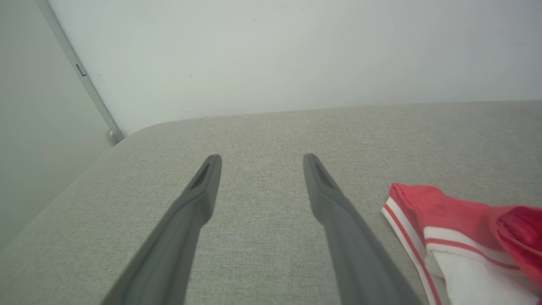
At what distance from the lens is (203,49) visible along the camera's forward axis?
0.553 m

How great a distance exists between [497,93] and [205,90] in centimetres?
82.7

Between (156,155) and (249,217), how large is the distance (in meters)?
0.216

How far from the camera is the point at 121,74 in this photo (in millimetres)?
619

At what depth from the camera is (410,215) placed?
6.55 inches

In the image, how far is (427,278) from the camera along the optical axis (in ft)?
0.488

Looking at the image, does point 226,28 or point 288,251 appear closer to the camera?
point 288,251

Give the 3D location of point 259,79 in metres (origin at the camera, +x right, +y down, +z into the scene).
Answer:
(-0.033, -0.189, 0.584)

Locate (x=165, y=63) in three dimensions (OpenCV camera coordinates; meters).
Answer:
(-0.305, -0.238, 0.587)

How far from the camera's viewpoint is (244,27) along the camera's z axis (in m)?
0.513

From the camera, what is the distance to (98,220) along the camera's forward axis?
234 mm

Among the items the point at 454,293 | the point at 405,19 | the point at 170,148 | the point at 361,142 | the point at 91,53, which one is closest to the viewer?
the point at 454,293

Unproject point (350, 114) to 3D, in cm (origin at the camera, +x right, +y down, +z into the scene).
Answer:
(14.8, -5.9, 38.3)

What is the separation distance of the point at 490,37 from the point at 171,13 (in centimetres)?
78.9

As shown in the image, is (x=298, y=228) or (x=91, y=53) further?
(x=91, y=53)

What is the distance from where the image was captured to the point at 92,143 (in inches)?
25.36

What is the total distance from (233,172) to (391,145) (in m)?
0.216

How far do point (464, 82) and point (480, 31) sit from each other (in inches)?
4.93

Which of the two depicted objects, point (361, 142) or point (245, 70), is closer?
point (361, 142)

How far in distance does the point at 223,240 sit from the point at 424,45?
2.025 feet

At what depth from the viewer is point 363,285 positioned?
0.169 feet

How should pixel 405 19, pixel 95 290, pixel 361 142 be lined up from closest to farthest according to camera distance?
pixel 95 290 < pixel 361 142 < pixel 405 19

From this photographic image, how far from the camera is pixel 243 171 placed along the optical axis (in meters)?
0.270
